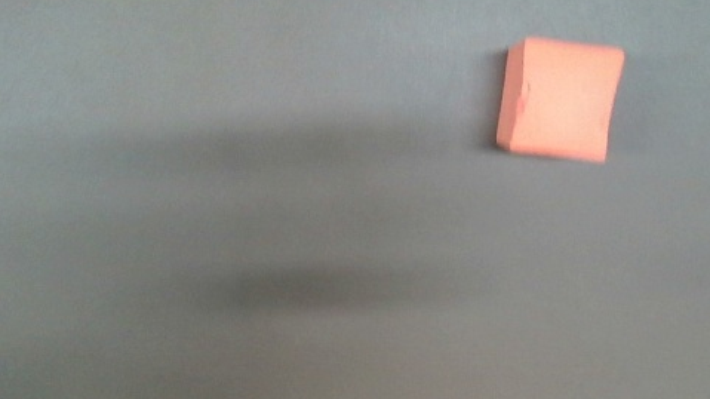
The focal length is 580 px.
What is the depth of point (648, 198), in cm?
41.1
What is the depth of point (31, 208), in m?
0.42
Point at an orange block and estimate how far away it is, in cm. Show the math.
Pixel: (561, 83)
Opposite edges: (551, 156), (568, 41)
Size in pixels = √((568 - 551)² + (156 - 41)²) = 116 px
Physical size ≈ 6.8 cm
Depth = focal length × physical size / size in pixels = 580 × 6.8 / 116 = 34.0 cm
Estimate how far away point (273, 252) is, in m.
0.43
